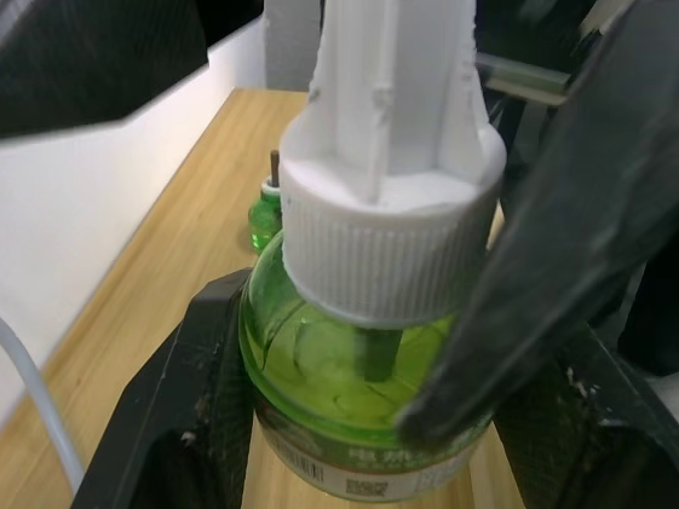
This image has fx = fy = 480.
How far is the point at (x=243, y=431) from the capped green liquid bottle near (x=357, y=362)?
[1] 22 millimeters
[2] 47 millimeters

[1]

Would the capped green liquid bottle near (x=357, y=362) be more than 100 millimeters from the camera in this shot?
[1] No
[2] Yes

[1]

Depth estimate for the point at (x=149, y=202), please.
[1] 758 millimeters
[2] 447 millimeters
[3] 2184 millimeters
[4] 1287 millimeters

[2]

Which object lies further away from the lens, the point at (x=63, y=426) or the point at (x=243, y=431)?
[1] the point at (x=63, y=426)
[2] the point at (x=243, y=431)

[1]

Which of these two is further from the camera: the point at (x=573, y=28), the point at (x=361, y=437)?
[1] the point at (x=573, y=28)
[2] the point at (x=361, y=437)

[1]

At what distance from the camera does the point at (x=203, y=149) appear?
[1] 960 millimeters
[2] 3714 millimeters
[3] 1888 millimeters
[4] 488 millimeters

[4]

